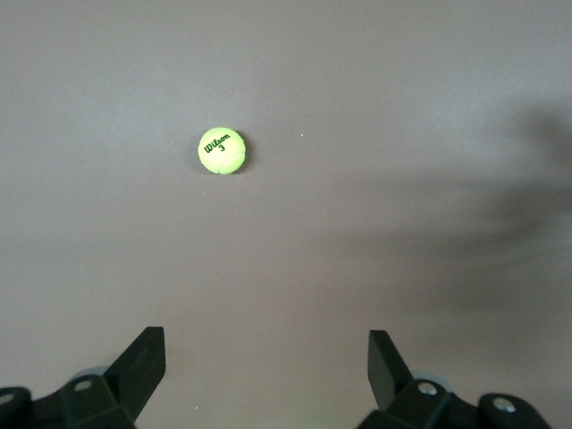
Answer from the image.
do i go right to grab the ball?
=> no
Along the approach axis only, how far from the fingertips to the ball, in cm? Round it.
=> about 34 centimetres
